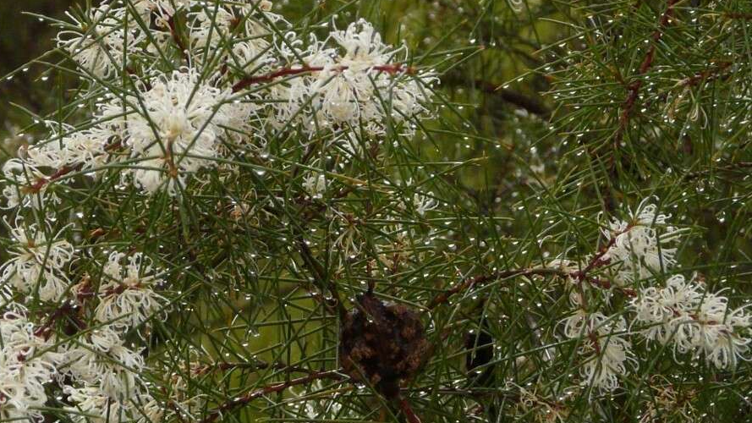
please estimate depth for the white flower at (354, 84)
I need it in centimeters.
Roughly 49.1 centimeters.
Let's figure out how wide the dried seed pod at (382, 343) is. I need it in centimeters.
Roughly 2.6 centimeters.
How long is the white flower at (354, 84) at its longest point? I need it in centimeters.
Roughly 4.2 centimeters.
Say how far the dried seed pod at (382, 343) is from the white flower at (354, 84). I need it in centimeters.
Roughly 7.6 centimeters.
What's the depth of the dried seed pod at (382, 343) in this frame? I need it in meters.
Roughly 0.513 meters.
